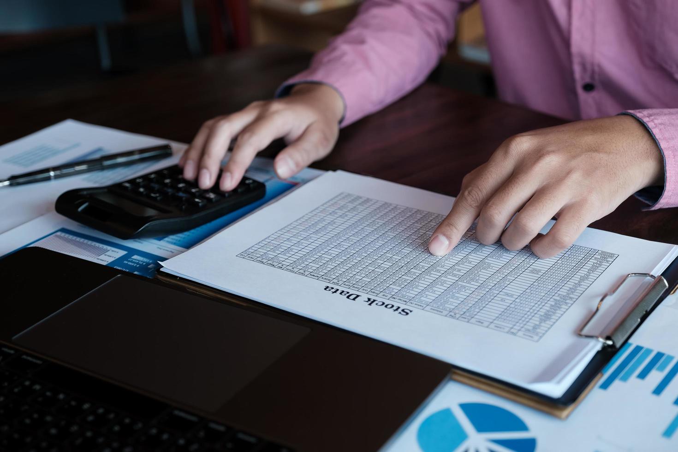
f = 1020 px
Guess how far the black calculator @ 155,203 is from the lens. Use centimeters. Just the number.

84.5

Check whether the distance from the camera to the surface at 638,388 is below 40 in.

yes

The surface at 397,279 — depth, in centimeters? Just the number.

73.8

